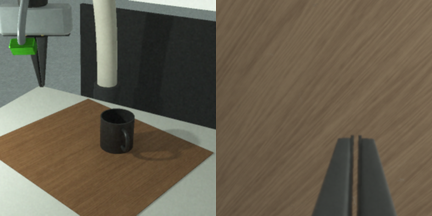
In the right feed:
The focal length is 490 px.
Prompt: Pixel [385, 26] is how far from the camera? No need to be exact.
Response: about 32 cm

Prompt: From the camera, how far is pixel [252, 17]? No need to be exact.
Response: about 33 cm

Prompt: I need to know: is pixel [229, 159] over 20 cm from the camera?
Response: yes

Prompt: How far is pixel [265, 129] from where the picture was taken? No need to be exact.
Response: about 38 cm

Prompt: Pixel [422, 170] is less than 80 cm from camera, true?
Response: yes

